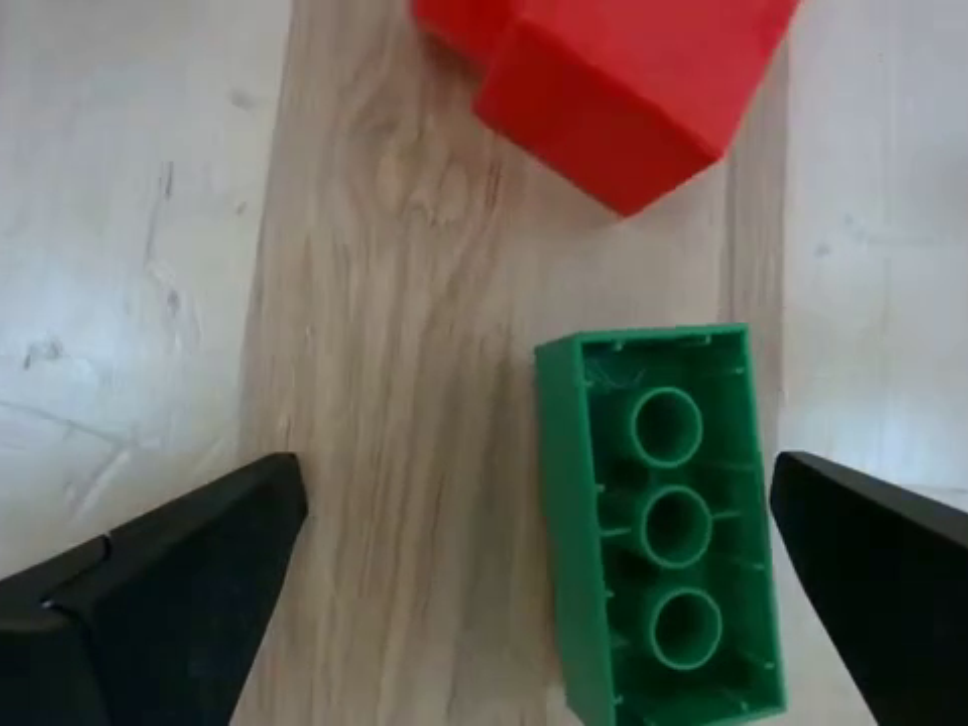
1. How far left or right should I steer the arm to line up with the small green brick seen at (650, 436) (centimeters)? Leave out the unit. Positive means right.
1.7
